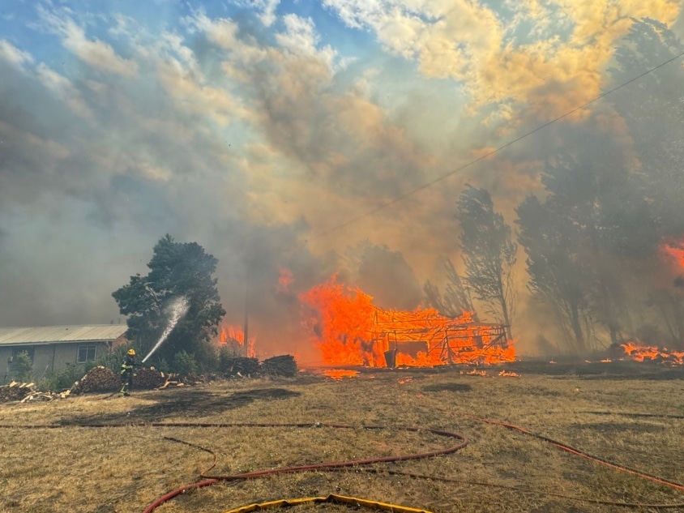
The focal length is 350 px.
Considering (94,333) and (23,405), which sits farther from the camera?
(94,333)

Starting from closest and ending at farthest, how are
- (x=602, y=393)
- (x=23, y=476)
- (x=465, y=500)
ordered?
(x=465, y=500)
(x=23, y=476)
(x=602, y=393)

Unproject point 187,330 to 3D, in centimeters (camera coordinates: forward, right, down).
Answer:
(3079, -1402, 667)

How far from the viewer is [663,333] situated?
121 ft

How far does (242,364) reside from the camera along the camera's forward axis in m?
28.8

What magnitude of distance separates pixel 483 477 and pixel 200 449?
6.48 meters

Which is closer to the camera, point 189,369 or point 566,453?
point 566,453

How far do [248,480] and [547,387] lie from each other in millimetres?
16396

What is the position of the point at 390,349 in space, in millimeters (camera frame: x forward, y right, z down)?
(36500, 4791, 9663)

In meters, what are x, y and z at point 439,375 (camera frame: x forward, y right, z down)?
(24.71, 6.64, 8.29)

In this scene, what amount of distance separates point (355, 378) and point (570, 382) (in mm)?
12310

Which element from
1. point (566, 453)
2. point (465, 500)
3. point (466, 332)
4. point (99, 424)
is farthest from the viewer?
point (466, 332)

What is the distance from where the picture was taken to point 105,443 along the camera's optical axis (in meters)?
9.23

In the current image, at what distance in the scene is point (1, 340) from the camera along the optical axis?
34.0m

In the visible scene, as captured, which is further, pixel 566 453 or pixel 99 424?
pixel 99 424

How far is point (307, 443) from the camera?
8.76 metres

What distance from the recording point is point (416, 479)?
656 centimetres

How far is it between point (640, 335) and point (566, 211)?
577 inches

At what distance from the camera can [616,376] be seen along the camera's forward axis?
22.0 meters

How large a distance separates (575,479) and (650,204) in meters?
39.4

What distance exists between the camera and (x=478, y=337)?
121ft

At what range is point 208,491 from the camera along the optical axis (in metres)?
6.01

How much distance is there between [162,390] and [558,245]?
43.2 m
